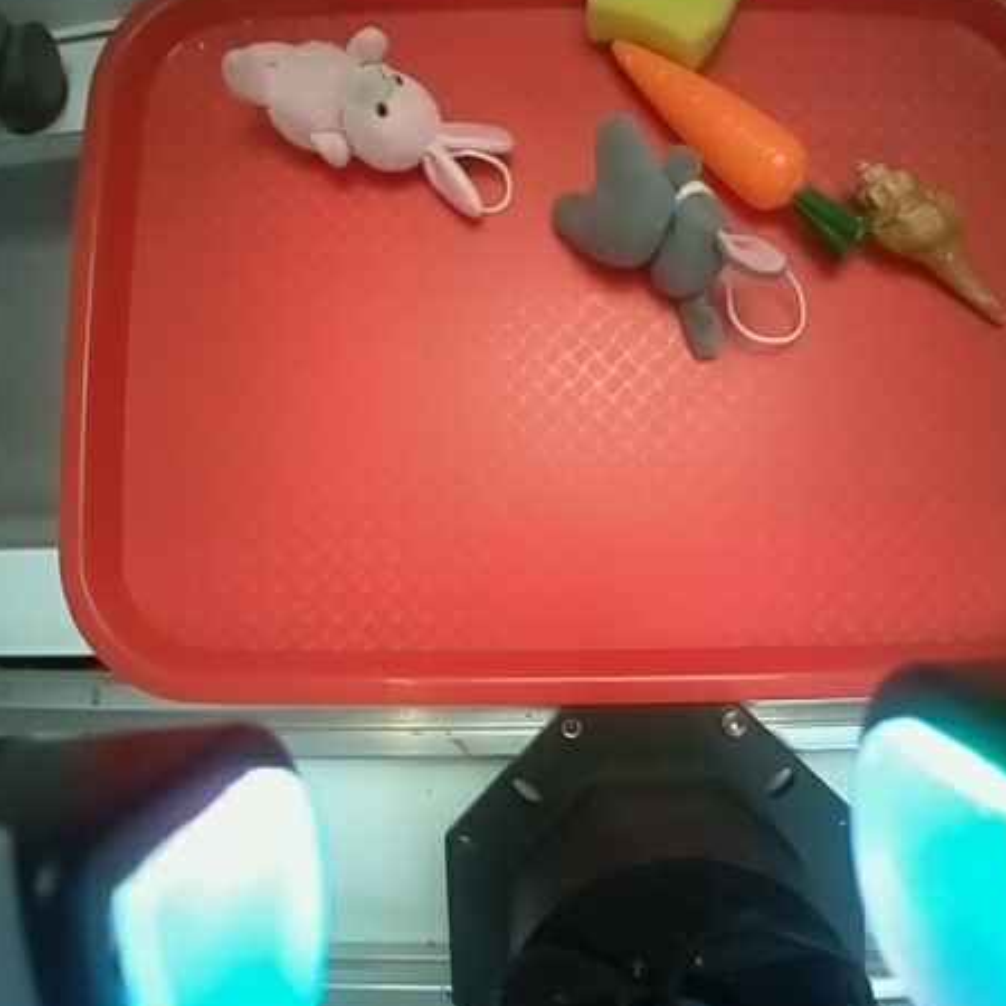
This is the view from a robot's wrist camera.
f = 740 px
Using the usual image convention with the origin at the top-left corner, which has a greater row index: the grey plush at (647, 211) or the yellow sponge at (665, 1)?
the grey plush
A vertical partition drawn in the image halfway between the pink bunny at (354, 108) and the grey plush at (647, 211) splits the picture in two. Which part holds the pink bunny at (354, 108): left or right?
left
If sunlight bounced off a mirror at the yellow sponge at (665, 1) and landed on the pink bunny at (354, 108), which way in the frame would the reflected light travel, left or right?
left
Which is horizontally closer to the image's right edge, the tan shell-like toy at (928, 233) or the orange carrot at (714, 121)?
the tan shell-like toy
Going straight to the tan shell-like toy at (928, 233) from the yellow sponge at (665, 1), does the wrist move toward the image's left or right side?
right
